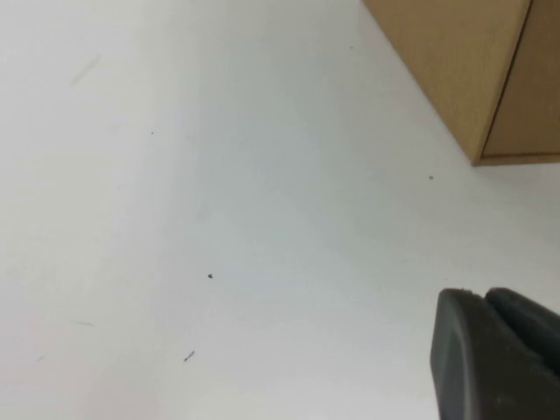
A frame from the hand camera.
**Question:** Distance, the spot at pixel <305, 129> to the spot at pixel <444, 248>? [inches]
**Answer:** 5.9 in

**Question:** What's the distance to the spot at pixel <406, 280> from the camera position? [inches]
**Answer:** 11.4 in

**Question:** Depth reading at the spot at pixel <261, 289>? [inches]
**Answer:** 11.3 in

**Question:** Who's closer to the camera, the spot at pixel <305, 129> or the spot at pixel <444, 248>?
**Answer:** the spot at pixel <444, 248>

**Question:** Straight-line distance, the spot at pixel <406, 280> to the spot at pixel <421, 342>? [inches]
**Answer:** 1.7 in

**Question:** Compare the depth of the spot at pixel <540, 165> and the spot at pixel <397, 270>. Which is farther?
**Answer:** the spot at pixel <540, 165>

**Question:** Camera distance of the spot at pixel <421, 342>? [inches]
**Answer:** 10.1 in

